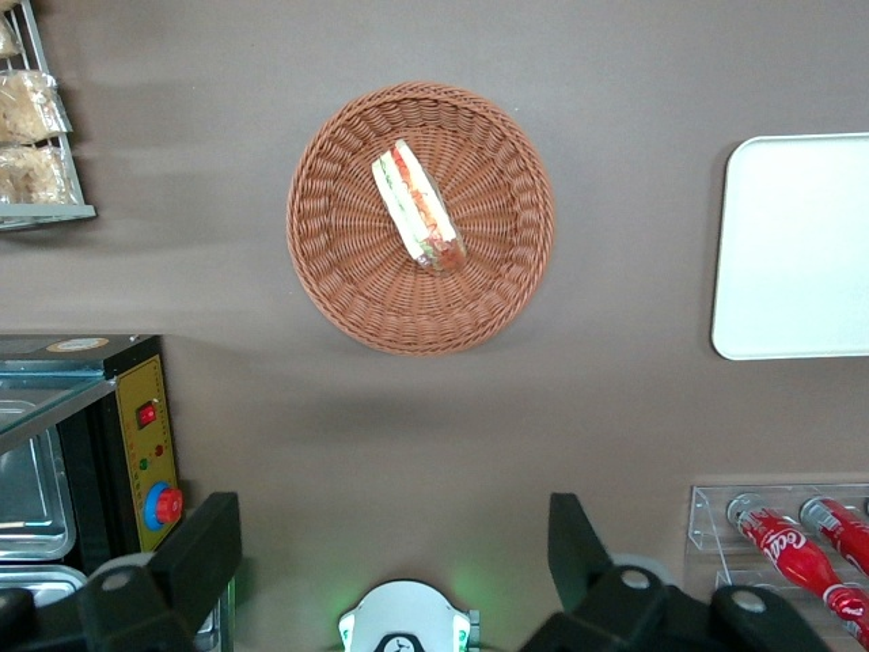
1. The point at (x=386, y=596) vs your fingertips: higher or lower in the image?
Lower
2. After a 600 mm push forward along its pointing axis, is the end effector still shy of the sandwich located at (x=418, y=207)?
No
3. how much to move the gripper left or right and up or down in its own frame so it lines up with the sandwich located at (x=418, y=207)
Left by 5 mm, up by 116 mm
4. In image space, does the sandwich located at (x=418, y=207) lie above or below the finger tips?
Above
